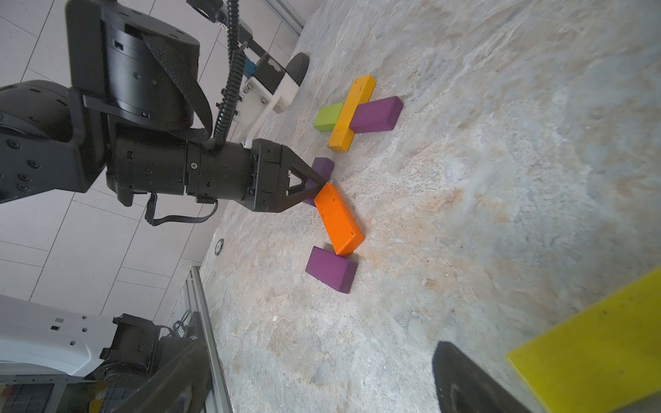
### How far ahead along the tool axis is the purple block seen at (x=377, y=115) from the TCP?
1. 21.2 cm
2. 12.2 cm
1.

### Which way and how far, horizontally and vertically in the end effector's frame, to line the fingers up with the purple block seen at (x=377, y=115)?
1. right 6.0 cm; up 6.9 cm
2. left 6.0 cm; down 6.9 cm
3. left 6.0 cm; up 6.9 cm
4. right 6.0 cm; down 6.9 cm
1.

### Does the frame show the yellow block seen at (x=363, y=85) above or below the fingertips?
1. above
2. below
1.

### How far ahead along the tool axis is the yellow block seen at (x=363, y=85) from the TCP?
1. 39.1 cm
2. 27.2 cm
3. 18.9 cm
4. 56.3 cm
2.

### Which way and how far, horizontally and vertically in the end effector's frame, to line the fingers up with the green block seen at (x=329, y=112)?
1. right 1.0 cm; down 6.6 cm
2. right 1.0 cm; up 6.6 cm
2.

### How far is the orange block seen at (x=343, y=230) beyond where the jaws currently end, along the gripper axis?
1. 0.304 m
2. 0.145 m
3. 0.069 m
2.

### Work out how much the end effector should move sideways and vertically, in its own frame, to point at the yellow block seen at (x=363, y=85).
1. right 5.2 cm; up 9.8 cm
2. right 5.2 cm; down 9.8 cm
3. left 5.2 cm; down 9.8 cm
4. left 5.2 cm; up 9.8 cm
1.

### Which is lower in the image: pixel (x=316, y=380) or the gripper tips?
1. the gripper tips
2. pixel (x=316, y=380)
2.

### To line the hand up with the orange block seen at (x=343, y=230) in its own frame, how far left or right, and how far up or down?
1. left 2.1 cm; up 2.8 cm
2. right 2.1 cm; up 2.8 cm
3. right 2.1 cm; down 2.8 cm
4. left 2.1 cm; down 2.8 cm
3.

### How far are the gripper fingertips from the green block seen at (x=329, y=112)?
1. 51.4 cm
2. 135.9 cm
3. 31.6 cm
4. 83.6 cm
3.

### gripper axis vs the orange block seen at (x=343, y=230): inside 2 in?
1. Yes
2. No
1.

